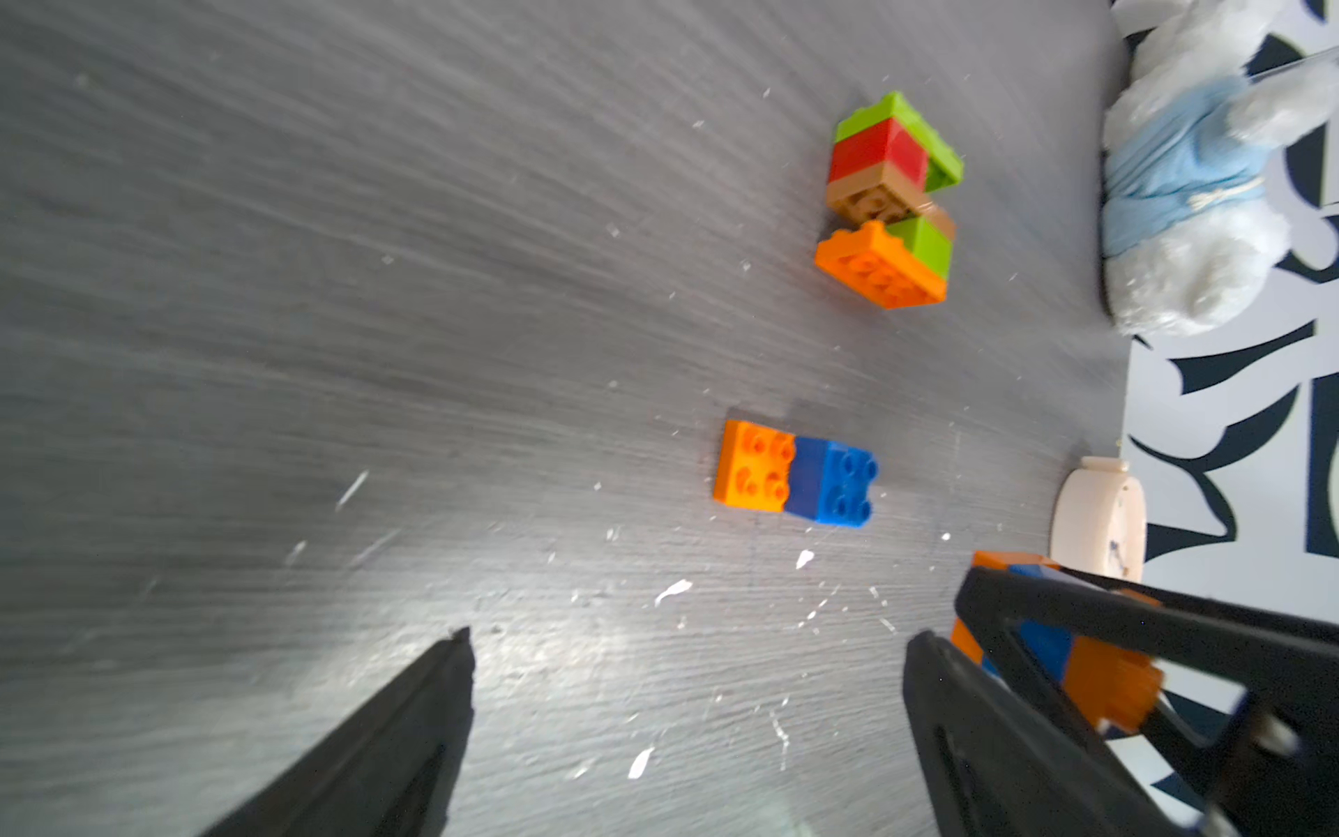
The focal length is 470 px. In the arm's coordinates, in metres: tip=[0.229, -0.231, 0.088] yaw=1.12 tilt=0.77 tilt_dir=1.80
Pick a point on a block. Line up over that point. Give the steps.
Block: pixel (750, 475)
Going straight down, the gripper lands at: (549, 566)
Error right in the image ≈ 0.077 m
Error up in the image ≈ 0.023 m
Image right, in the arm's axes = (cos(yaw), sin(yaw)) = (cos(1.12), sin(1.12)) = (0.436, 0.900)
Image up, in the arm's axes = (-sin(yaw), cos(yaw)) = (-0.900, 0.436)
Move = error right × image right + error up × image up = 0.077 × (0.436, 0.900) + 0.023 × (-0.900, 0.436) = (0.013, 0.079) m
New position = tip + move = (0.229, -0.231) + (0.013, 0.079) = (0.242, -0.152) m
Distance to move = √(0.013² + 0.079²) = 0.080 m
Already lined up (within 0.02 m)? 0.080 ≥ 0.02, so no
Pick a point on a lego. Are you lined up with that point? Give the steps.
Lego: pixel (867, 259)
Going straight down, the gripper lands at: (549, 566)
Error right in the image ≈ 0.138 m
Error up in the image ≈ 0.109 m
Image right, in the arm's axes = (cos(yaw), sin(yaw)) = (cos(1.12), sin(1.12)) = (0.436, 0.900)
Image up, in the arm's axes = (-sin(yaw), cos(yaw)) = (-0.900, 0.436)
Move = error right × image right + error up × image up = 0.138 × (0.436, 0.900) + 0.109 × (-0.900, 0.436) = (-0.038, 0.172) m
New position = tip + move = (0.229, -0.231) + (-0.038, 0.172) = (0.191, -0.059) m
Distance to move = √((-0.038)² + 0.172²) = 0.176 m
Lined up (within 0.02 m)? 0.176 ≥ 0.02, so no
